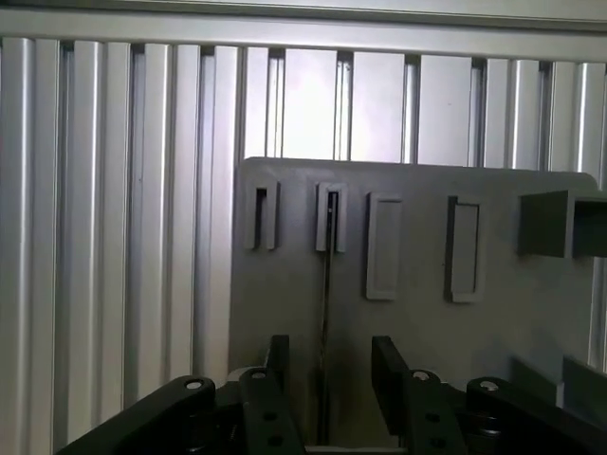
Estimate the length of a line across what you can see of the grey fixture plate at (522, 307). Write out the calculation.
Real size ≈ 20.8 cm
Edge pixels: (231, 298), (589, 314)
Apparent size = √((589 - 231)² + (314 - 298)²) = 358 px
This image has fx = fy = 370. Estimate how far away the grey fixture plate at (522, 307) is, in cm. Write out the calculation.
Depth = focal length × real size / apparent size = 370 × 20.8 / 358 = 21.5 cm
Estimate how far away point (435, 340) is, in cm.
21.2
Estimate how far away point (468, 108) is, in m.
0.218
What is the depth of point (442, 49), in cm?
21.7
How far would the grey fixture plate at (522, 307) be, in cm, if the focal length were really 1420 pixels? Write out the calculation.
Depth = focal length × real size / apparent size = 1420 × 20.8 / 358 = 82.5 cm
